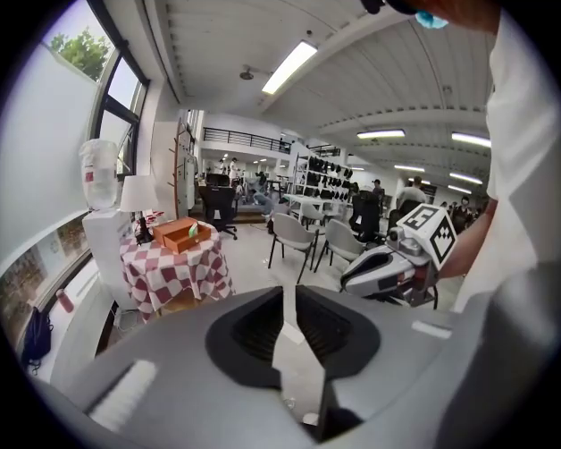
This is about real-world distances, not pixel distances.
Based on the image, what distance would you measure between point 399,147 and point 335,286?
482.3cm

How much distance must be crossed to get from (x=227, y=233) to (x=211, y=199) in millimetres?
882

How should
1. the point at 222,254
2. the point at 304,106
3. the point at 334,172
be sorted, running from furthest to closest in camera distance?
the point at 334,172
the point at 304,106
the point at 222,254

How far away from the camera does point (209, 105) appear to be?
7.723 ft

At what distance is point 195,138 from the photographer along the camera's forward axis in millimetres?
4901

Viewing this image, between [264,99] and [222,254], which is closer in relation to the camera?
[222,254]

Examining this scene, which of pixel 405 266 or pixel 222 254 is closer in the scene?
pixel 405 266

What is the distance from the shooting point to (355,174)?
5146mm

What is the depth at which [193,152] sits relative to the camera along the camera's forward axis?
5.115 m

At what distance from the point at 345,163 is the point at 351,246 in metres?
4.578

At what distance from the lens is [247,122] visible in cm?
442.4

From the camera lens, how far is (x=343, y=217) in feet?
15.899

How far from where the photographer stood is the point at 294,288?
1.409 m

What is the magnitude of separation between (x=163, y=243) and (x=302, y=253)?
6.259 feet

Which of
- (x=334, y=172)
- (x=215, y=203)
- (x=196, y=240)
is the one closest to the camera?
(x=196, y=240)

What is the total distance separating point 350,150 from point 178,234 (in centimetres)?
576.3

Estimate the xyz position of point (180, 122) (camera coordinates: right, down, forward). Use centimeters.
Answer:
(-116.8, -117.0, 111.6)

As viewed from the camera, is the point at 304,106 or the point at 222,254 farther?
the point at 304,106

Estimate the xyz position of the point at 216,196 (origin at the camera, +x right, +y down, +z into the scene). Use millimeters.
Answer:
(-892, -390, 1764)

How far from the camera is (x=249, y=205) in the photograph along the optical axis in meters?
3.844

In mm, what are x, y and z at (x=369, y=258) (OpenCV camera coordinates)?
(153, 60, 203)

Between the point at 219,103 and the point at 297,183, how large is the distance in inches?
117.65

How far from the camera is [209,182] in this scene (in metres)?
1.669
